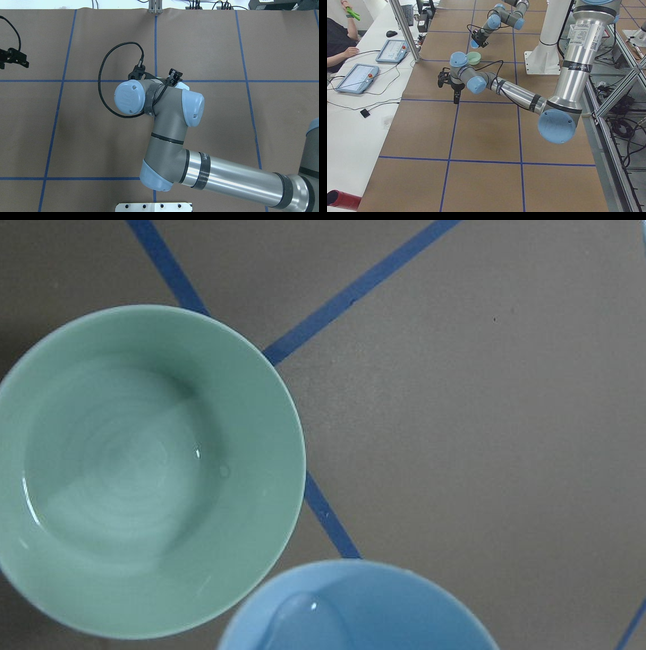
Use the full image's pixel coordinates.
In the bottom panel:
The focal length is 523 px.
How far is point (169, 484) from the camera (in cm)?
23.2
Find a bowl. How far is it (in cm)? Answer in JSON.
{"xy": [141, 471], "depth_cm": 22.6}
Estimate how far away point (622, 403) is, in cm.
44.9
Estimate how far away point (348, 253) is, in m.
0.287
